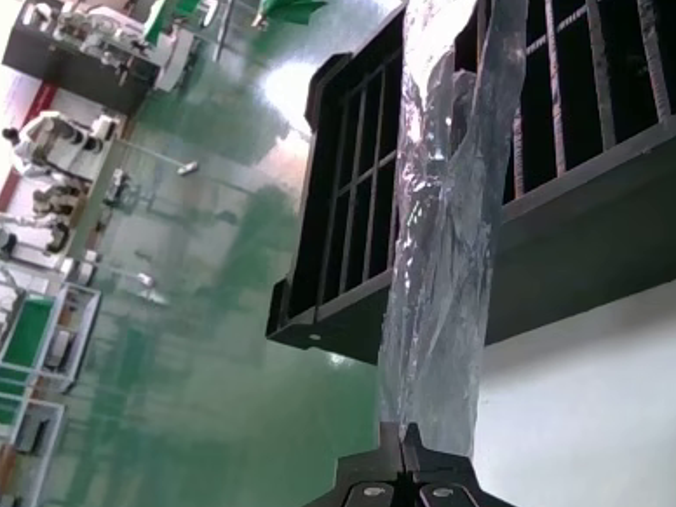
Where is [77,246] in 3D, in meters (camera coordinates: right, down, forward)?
(-1.752, -0.055, 4.711)

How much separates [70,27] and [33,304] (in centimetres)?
264.0

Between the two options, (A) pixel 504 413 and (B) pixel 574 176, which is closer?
(B) pixel 574 176

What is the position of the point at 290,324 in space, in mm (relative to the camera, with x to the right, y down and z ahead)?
(-43, 64, 633)

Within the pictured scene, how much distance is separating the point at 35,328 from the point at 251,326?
12.697ft

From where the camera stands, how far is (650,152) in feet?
1.18

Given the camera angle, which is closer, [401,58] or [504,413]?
[504,413]

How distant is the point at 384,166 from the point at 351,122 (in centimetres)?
11.8

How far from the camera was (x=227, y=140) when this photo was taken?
494.0 cm

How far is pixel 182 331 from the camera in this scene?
4.31 m

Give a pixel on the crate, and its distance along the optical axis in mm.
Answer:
[657, 77], 393 mm

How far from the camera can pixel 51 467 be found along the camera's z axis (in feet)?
20.34

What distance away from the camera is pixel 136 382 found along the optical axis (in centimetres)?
479.7

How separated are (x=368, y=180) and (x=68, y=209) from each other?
4635 mm

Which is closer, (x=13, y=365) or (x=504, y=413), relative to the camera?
(x=504, y=413)

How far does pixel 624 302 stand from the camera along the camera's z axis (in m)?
0.52

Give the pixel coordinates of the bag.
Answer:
(448, 216)

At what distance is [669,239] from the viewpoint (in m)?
0.44

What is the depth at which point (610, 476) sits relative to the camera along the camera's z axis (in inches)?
19.02
